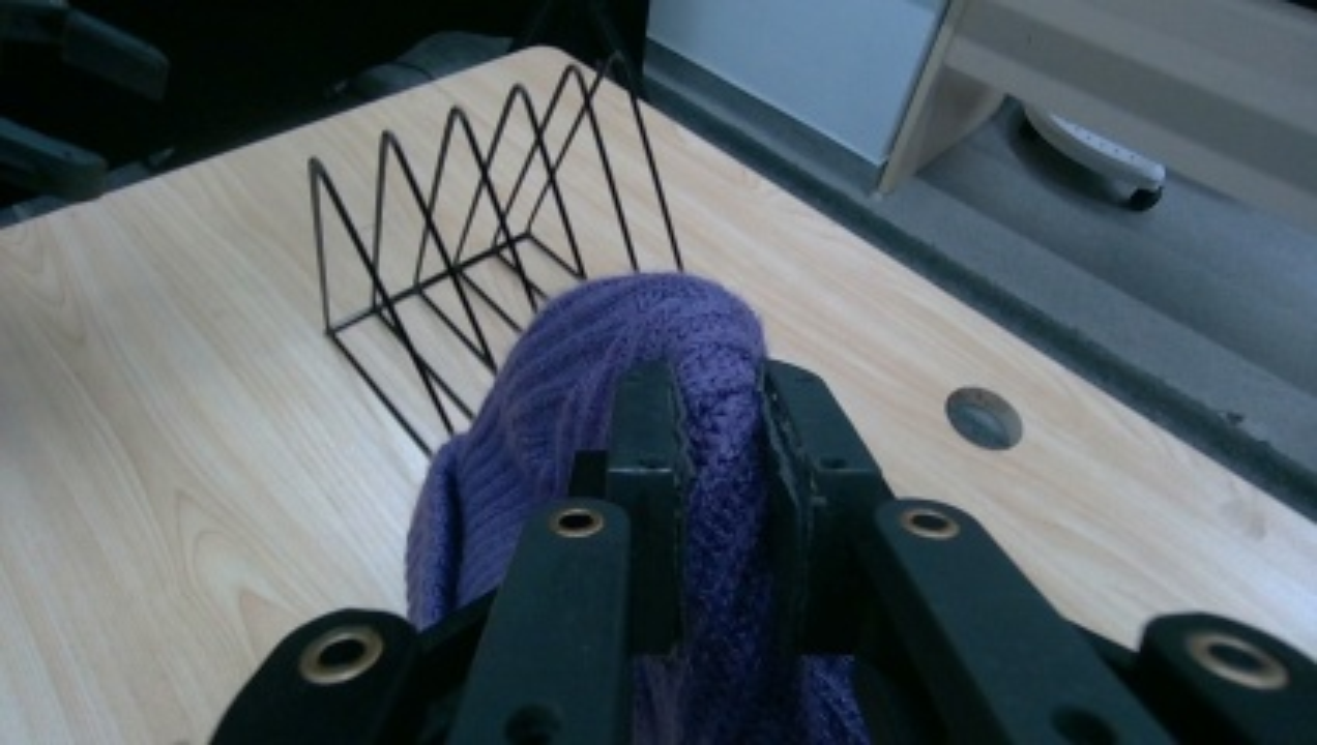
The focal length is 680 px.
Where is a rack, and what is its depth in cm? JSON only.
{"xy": [445, 271], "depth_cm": 46.8}
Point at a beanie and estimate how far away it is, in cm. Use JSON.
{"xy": [728, 690], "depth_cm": 8.8}
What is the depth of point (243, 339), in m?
0.420
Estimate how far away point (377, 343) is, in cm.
42.7
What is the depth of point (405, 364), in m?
0.417
